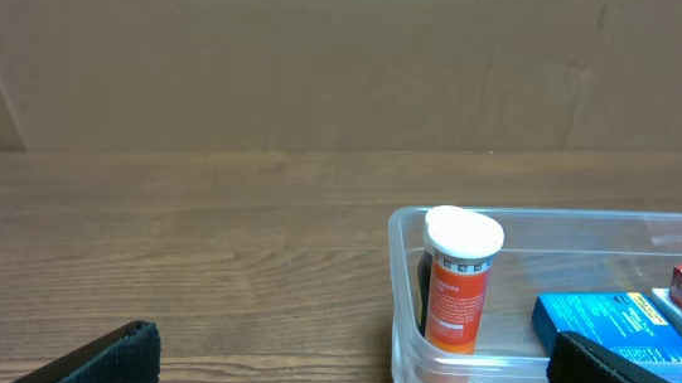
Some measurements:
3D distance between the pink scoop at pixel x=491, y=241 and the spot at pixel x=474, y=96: no pink scoop in this image
the spot at pixel x=446, y=130 or the spot at pixel x=576, y=337 nearer camera: the spot at pixel x=576, y=337
the bottle at pixel x=458, y=304 camera distance: 18 cm
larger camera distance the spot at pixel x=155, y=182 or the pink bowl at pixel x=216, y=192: not in this picture
more distant: the spot at pixel x=73, y=24 or the spot at pixel x=404, y=374: the spot at pixel x=73, y=24
blue box position in the image: x=615, y=326
